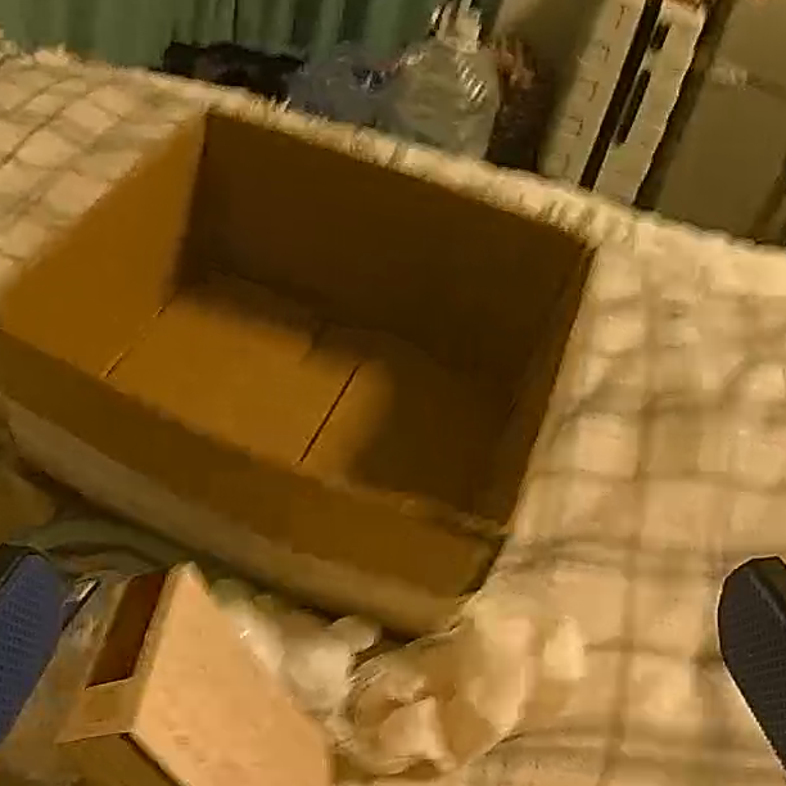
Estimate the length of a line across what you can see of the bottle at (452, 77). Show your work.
True size ~ 23.4 cm
Endpoints: (401, 63), (499, 91)
Size in the image = sqrt((499 - 401)**2 + (91 - 63)**2) = 102 px
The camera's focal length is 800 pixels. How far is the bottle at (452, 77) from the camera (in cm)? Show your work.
Distance = focal length * true size / size in the image = 800 * 23.4 / 102 = 183.5 cm
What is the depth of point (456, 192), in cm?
39.4
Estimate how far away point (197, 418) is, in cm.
39.6
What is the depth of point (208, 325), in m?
0.44
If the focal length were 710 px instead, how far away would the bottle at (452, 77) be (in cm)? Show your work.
Distance = focal length * true size / size in the image = 710 * 23.4 / 102 = 162.9 cm
